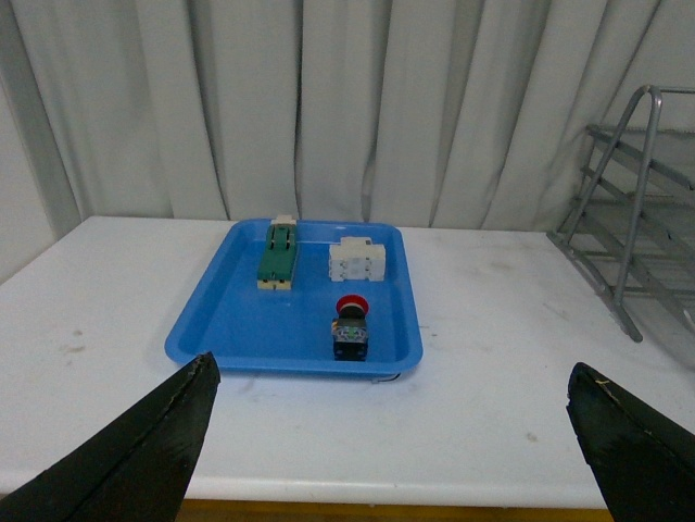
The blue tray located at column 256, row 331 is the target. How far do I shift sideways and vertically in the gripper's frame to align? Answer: Left 4.5 inches / down 9.7 inches.
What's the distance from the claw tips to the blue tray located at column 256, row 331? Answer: 16.6 inches.
